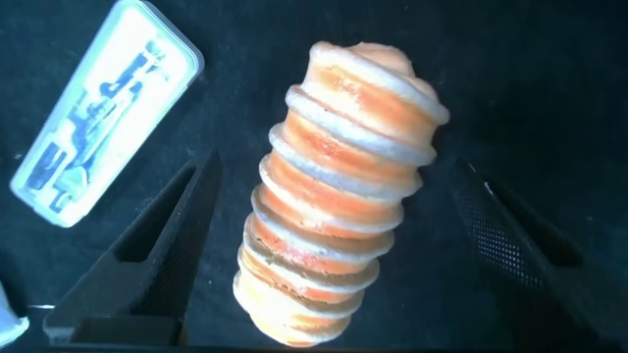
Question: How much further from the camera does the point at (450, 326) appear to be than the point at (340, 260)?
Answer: ~6.4 centimeters

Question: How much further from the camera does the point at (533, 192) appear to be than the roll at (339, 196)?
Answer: ~3.0 centimeters

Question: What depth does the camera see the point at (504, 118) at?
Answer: ~12.7 centimeters

